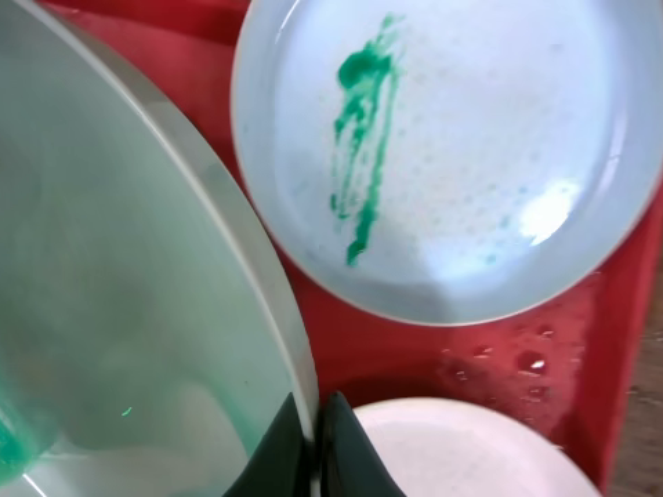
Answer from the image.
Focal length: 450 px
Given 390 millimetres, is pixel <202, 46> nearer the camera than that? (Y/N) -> Y.
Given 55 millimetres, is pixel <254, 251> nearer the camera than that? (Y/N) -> N.
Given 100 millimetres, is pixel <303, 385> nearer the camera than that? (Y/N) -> Y.
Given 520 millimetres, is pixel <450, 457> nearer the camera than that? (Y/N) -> Y.
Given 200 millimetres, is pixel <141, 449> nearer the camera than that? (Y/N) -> Y.
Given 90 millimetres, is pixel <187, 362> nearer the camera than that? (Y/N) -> N.
